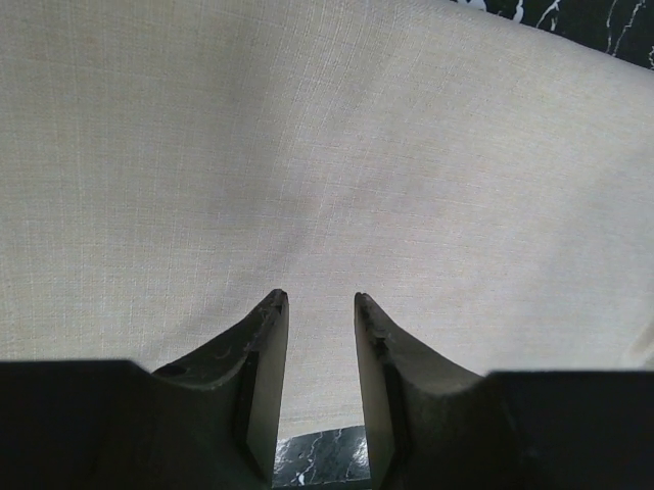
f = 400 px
Q: The large plain beige woven napkin located at (441, 158) — how far ahead of the fingertips along the approach axis?
A: Approx. 0.080 m.
Q: Is the gripper's aim off the large plain beige woven napkin located at (441, 158) by no more than 0.03 m?
A: Nope.
